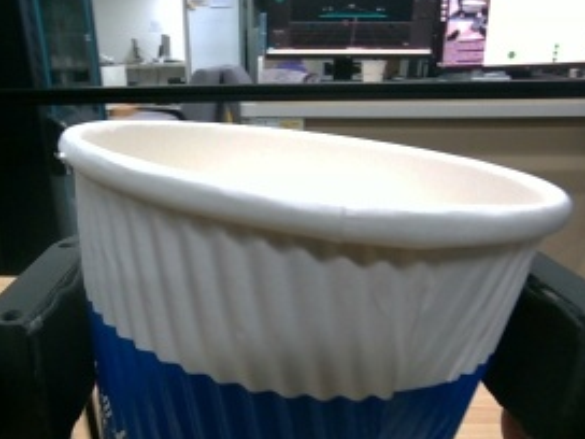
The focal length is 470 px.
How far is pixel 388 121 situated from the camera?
1.483m

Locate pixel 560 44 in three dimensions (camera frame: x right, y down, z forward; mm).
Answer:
(914, -603, 1724)

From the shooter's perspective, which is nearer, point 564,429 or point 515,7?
point 564,429

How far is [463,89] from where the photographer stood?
109.0 cm

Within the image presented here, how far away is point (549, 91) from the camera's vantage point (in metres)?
1.091

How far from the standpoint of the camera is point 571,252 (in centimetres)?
174.9

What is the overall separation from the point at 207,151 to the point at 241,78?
3.409 metres

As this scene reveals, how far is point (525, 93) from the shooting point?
1096 mm

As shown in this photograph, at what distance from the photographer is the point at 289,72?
66.36 inches

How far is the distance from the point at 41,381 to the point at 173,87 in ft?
3.539

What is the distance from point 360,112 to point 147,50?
3820 mm

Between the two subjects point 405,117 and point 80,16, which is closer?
point 405,117

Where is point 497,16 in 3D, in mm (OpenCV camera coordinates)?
(703, -703, 1712)

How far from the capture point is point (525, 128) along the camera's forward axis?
149.1 centimetres

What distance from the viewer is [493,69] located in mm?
1766

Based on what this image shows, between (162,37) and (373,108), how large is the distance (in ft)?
12.313

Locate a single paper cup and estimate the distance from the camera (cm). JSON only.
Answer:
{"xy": [306, 298], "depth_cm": 5.2}

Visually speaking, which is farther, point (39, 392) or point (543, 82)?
point (543, 82)
